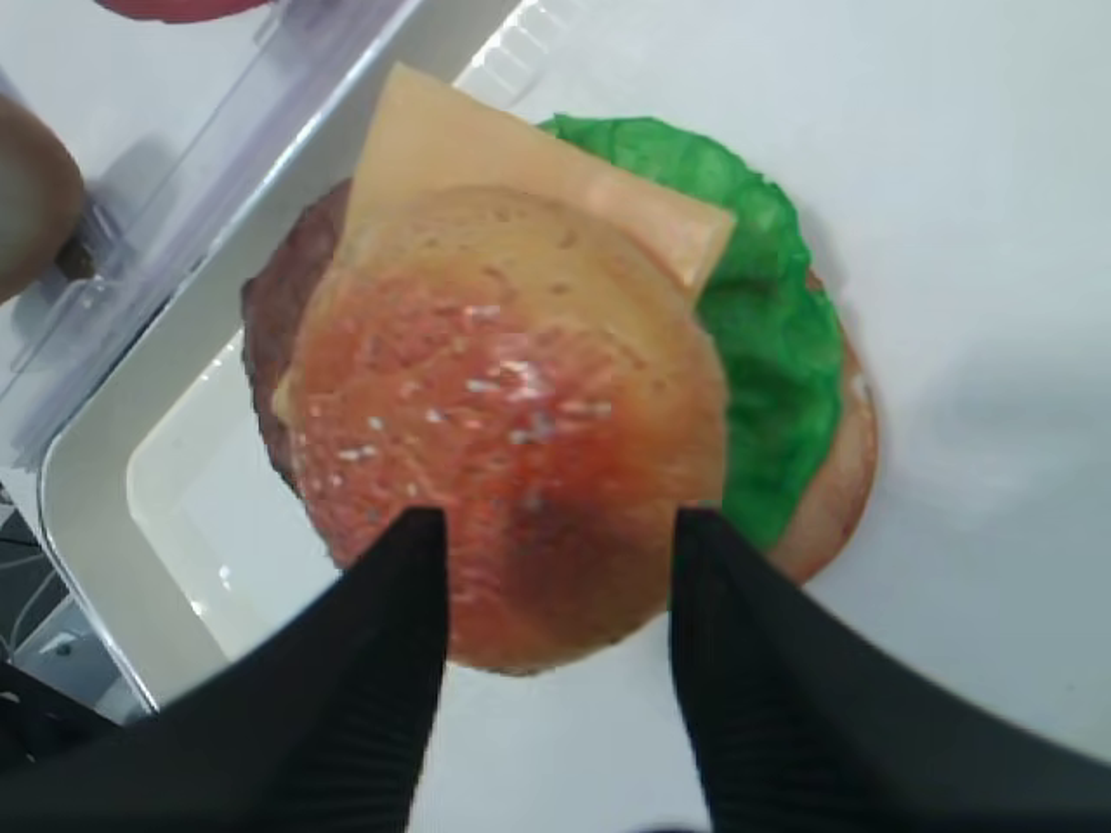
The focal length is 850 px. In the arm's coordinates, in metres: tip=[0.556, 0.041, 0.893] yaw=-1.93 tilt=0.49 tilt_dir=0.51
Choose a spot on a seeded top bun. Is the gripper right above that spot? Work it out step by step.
Seeded top bun: pixel (512, 478)
Where the gripper would land: (570, 554)
Gap right in the image: about -0.007 m
Gap up in the image: about 0.011 m
Image right, in the arm's axes = (cos(yaw), sin(yaw)) = (cos(-1.93), sin(-1.93)) = (-0.352, -0.936)
Image up, in the arm's axes = (-sin(yaw), cos(yaw)) = (0.936, -0.352)
Move = gap right * image right + gap up * image up = -0.007 * (-0.352, -0.936) + 0.011 * (0.936, -0.352) = (0.013, 0.003) m
New position = tip + move = (0.556, 0.041) + (0.013, 0.003) = (0.569, 0.044) m
Length of the move = sqrt(0.013^2 + 0.003^2) = 0.013 m
Lined up (within 0.02 m)? 0.013 < 0.02, so yes
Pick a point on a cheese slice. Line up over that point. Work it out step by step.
Cheese slice: pixel (460, 146)
Where the gripper would land: (570, 554)
Gap right in the image: about -0.039 m
Gap up in the image: about 0.071 m
Image right, in the arm's axes = (cos(yaw), sin(yaw)) = (cos(-1.93), sin(-1.93)) = (-0.352, -0.936)
Image up, in the arm's axes = (-sin(yaw), cos(yaw)) = (0.936, -0.352)
Move = gap right * image right + gap up * image up = -0.039 * (-0.352, -0.936) + 0.071 * (0.936, -0.352) = (0.080, 0.012) m
New position = tip + move = (0.556, 0.041) + (0.080, 0.012) = (0.636, 0.053) m
Length of the move = sqrt(0.080^2 + 0.012^2) = 0.081 m
Already lined up (within 0.02 m)? 0.081 >= 0.02, so no
